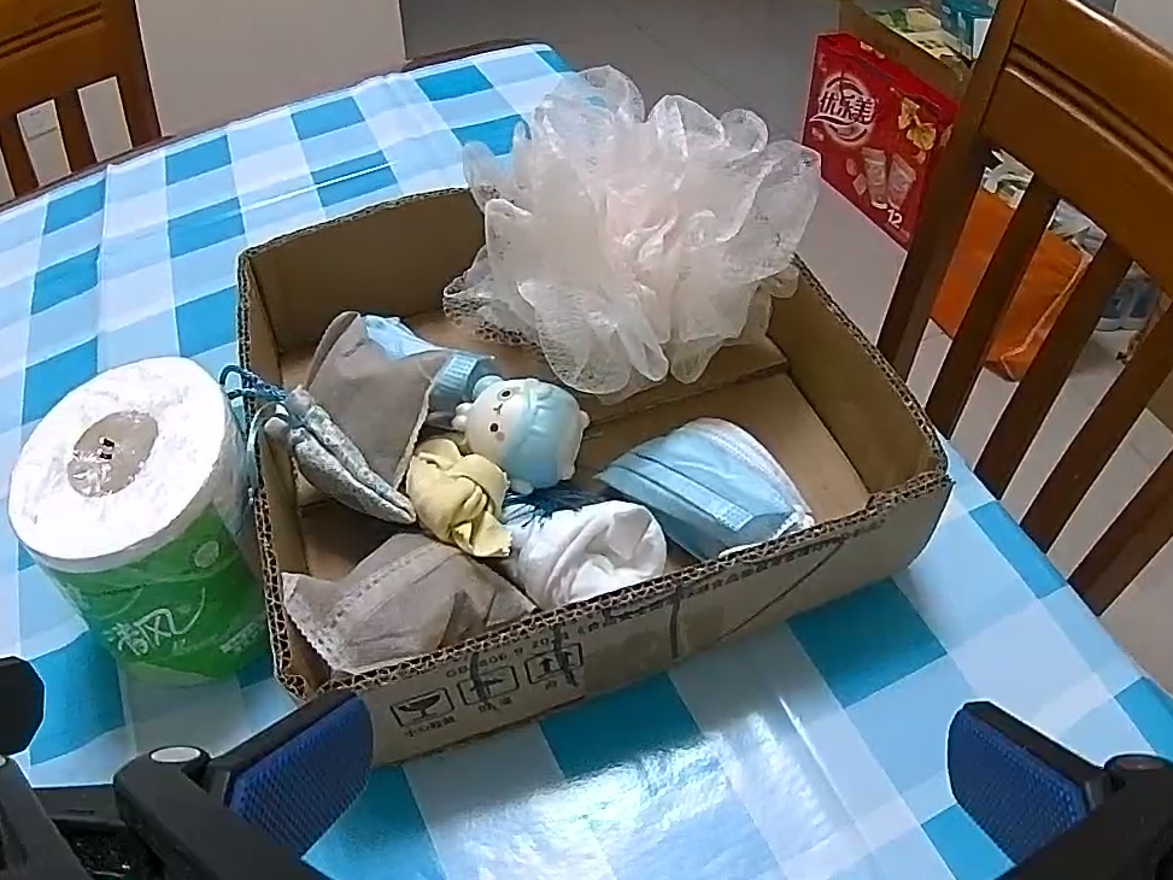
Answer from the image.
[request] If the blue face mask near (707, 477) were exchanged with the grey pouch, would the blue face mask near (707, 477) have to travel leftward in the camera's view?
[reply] yes
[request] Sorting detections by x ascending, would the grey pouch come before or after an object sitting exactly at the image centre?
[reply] before
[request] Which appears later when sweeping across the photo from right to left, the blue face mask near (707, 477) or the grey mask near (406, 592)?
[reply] the grey mask
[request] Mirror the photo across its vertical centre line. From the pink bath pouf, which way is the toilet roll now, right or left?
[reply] right
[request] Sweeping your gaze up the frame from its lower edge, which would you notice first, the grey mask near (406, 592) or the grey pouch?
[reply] the grey mask
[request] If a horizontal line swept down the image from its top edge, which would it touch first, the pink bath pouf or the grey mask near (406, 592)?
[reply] the pink bath pouf
